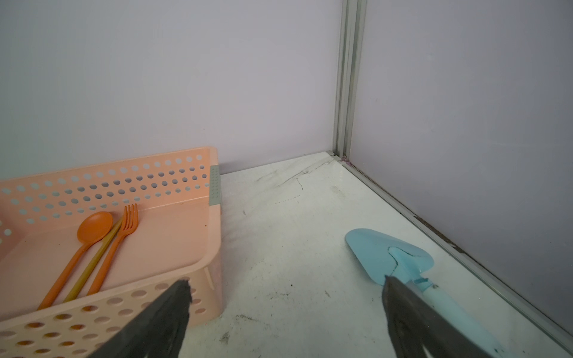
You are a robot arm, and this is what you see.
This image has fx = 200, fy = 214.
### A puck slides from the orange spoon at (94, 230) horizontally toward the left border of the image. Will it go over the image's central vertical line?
no

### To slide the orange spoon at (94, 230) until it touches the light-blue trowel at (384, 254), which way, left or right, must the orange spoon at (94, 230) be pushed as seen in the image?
right

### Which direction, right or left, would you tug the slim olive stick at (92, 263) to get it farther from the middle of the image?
left

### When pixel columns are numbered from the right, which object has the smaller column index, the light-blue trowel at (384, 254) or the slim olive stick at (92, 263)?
the light-blue trowel

